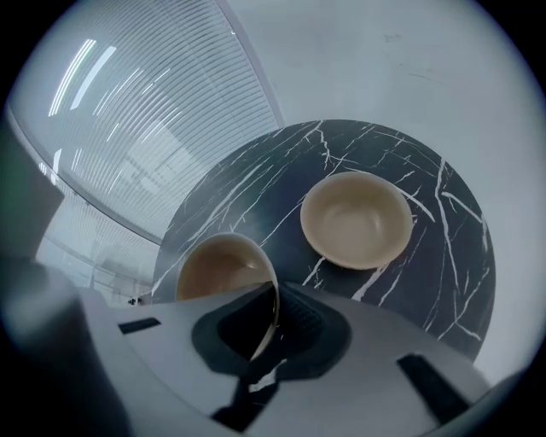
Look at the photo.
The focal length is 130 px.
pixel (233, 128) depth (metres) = 0.474
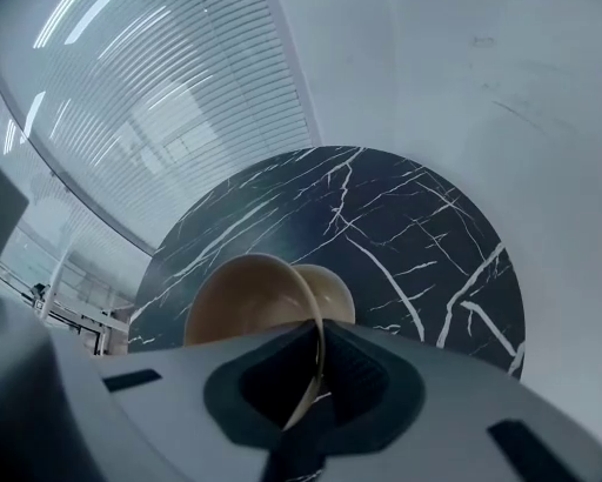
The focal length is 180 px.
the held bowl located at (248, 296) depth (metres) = 0.153
